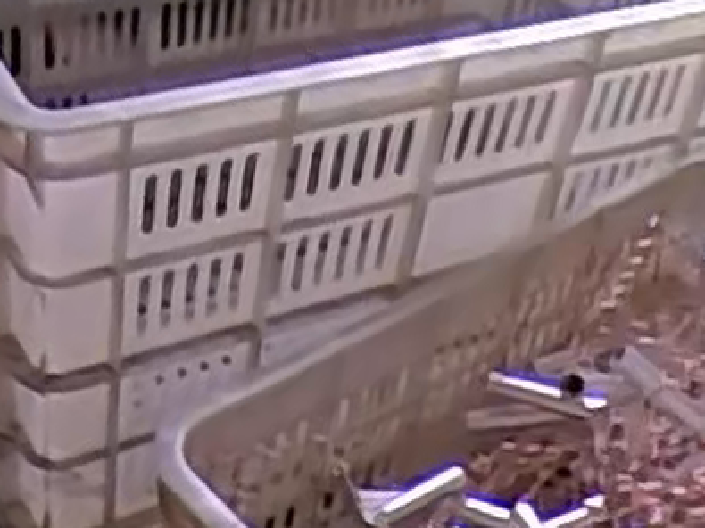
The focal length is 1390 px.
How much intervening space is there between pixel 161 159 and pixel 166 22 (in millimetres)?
454

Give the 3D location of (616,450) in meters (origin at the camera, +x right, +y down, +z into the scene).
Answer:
(0.160, 0.113, 0.848)

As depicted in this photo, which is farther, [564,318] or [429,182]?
[564,318]

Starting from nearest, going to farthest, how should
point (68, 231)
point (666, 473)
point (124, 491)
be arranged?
1. point (68, 231)
2. point (666, 473)
3. point (124, 491)

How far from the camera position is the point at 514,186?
37.60 inches

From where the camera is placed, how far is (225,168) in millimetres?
804

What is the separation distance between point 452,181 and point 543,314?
140 mm

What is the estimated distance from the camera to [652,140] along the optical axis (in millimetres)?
989

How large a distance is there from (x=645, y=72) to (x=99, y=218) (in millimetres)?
399

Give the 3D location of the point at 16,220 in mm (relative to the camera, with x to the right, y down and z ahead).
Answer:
(-187, -24, 772)

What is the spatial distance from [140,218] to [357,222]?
0.502 feet

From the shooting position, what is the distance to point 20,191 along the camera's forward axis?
0.748 meters

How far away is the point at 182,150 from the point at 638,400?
299 millimetres

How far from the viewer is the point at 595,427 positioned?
843 mm

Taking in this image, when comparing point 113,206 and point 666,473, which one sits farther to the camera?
point 666,473

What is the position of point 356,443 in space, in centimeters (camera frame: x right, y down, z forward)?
(0.2, 11.4, 88.1)

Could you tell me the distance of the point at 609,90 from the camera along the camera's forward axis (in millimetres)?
941

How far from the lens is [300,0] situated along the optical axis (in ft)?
4.210

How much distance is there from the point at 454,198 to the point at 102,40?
0.417 meters

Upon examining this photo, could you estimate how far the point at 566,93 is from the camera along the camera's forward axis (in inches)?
35.85

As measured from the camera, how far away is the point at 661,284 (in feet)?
3.340

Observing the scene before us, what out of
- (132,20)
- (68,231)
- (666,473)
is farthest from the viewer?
(132,20)

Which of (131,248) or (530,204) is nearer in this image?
(131,248)
